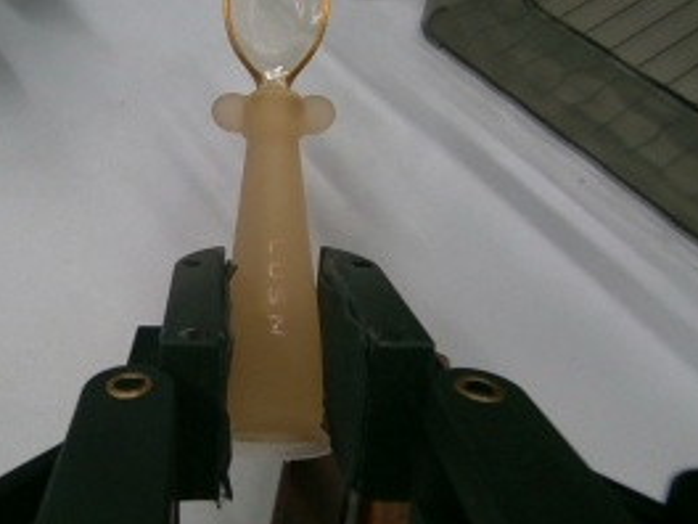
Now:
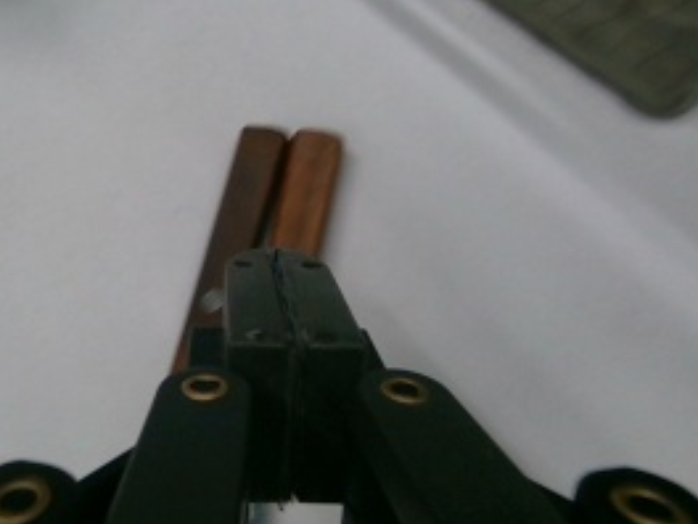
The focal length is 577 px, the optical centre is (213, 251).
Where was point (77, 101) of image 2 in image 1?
[88, 262]
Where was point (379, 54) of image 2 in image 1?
[473, 225]
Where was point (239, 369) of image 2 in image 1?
on the gripper
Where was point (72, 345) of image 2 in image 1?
out of view
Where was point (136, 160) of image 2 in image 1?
hidden
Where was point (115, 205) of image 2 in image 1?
hidden
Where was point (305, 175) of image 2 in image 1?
hidden
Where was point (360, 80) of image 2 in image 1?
[453, 261]
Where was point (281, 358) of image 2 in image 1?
on the gripper
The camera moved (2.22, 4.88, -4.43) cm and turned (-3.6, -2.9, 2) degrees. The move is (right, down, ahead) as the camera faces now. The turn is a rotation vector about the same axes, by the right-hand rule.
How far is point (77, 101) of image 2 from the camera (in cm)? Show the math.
Match in image 1: (88, 262)
Lens distortion: small
Corrected for the turn = (88, 262) rotated by (3.6, 2.9, -2) degrees = (118, 230)
Shift in y = 230 - 101 = 129 px
Pixels from centre = 230 - 251 = -21 px
Depth = (focal length · move down - pixels from centre · move ahead) / shift = (577 · 4.88 - (-21) · (-4.43)) / 129 = (2815.76 - 93.03) / 129 = 2722.73 / 129 = 21.1 cm
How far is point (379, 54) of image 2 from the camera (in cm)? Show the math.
Match in image 1: (473, 225)
Lens distortion: small
Corrected for the turn = (473, 225) rotated by (3.6, 2.9, -2) degrees = (509, 178)
Shift in x = 509 - 379 = 130 px
Pixels from centre = 509 - 213 = 296 px
Depth = (focal length · move right - pixels from centre · move ahead) / shift = (577 · 2.22 - 296 · (-4.43)) / 130 = (1280.94 - (-1311.28)) / 130 = 2592.22 / 130 = 19.9 cm
